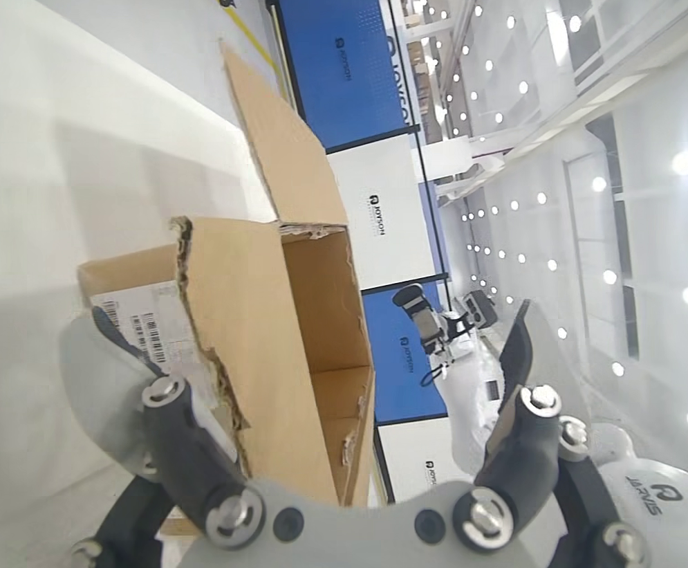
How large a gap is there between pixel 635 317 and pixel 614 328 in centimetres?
46.0

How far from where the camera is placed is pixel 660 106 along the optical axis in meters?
3.501

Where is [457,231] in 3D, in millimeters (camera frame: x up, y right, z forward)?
(1085, 2341, 6741)

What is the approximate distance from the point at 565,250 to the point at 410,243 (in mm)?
4027

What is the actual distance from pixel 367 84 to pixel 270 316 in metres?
3.341

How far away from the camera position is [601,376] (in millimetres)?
5224

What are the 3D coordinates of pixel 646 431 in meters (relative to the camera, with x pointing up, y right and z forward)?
(-2.223, 4.565, 4.483)

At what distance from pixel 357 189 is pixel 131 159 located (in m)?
2.916

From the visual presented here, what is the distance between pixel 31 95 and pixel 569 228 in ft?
21.417

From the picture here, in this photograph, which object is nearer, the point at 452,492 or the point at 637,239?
the point at 452,492

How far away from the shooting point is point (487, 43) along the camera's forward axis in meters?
5.686

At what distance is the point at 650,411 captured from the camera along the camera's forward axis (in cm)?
438.6

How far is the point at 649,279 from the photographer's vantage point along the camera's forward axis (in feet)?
13.363

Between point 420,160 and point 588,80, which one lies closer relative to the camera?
point 420,160

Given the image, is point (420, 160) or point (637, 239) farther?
point (637, 239)

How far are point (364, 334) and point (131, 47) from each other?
1.482m

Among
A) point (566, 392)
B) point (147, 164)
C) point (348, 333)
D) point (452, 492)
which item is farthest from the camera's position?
point (348, 333)

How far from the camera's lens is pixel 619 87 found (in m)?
3.653

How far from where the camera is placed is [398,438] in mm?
3455

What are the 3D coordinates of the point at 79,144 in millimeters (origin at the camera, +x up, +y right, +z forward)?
(110, -209, 262)

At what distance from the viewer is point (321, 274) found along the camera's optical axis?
0.520m

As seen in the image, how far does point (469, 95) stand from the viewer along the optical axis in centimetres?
631.3

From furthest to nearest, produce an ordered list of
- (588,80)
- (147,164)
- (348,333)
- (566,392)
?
(588,80)
(348,333)
(147,164)
(566,392)
